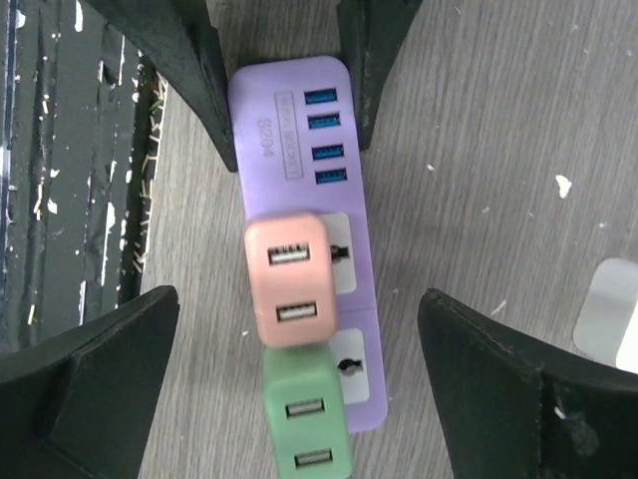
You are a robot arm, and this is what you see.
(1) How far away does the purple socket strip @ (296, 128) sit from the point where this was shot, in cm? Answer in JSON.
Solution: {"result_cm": 16.9}
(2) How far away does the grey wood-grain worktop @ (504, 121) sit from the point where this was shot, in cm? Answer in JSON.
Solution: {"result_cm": 20.0}
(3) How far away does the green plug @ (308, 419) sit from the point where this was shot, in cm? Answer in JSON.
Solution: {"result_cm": 13.8}
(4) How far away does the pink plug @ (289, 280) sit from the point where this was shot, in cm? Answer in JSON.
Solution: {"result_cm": 12.8}
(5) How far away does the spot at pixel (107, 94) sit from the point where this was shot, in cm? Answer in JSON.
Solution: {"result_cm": 19.6}
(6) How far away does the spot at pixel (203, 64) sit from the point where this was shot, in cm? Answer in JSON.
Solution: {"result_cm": 13.7}
